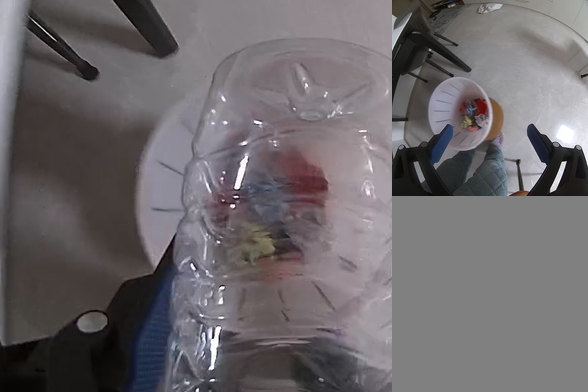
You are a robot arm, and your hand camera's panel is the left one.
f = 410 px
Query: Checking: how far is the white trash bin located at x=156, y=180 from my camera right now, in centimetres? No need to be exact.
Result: 37 centimetres
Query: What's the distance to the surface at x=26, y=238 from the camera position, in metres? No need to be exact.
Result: 0.94 metres
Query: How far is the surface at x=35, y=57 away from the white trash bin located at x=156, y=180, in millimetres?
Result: 790 millimetres
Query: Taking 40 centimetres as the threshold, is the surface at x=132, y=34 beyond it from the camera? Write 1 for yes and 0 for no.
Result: 1
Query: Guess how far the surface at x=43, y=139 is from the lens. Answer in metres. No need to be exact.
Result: 0.95 metres
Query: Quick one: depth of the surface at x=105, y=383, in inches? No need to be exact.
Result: 3 inches
